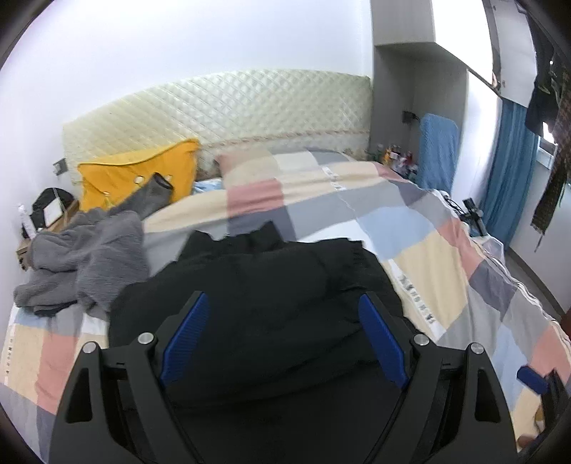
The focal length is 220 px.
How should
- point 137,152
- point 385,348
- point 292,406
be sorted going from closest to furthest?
point 385,348 < point 292,406 < point 137,152

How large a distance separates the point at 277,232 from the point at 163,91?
0.867m

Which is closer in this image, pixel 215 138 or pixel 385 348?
pixel 385 348

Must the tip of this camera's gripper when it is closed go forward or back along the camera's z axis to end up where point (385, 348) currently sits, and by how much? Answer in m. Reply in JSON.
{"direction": "back", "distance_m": 0.054}

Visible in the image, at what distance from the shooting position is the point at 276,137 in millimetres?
996

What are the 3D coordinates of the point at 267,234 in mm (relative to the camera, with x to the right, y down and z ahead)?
(-36, 0, 477)

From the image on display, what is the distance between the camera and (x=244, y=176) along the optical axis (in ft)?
2.598

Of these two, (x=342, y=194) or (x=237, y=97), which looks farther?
(x=237, y=97)

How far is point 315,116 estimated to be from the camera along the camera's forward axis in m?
0.991

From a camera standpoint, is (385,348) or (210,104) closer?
(385,348)

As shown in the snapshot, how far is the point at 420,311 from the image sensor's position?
36.1 cm

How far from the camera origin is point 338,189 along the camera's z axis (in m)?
0.725

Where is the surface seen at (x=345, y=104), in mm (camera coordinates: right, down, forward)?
(331, -694, 996)

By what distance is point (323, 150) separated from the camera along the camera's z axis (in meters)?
0.996

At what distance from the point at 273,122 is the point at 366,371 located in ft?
3.369

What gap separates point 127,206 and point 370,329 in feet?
2.794

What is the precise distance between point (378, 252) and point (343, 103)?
2.914 feet

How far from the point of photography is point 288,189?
711mm

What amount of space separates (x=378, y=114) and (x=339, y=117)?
294 millimetres

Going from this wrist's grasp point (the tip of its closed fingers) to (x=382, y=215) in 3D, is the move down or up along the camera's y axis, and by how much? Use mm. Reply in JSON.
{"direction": "up", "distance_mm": 91}

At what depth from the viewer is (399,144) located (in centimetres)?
125.2

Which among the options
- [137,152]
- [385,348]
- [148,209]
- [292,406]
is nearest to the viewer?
[385,348]

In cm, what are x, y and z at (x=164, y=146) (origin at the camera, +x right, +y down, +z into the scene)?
(-55.6, -40.9, 84.9)

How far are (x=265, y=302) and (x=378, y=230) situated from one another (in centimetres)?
43.1

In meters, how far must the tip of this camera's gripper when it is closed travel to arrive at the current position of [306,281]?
0.137

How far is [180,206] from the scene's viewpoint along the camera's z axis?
613mm

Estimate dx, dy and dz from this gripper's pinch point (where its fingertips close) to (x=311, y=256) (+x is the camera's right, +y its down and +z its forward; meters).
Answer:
(0.037, -0.006, 0.158)
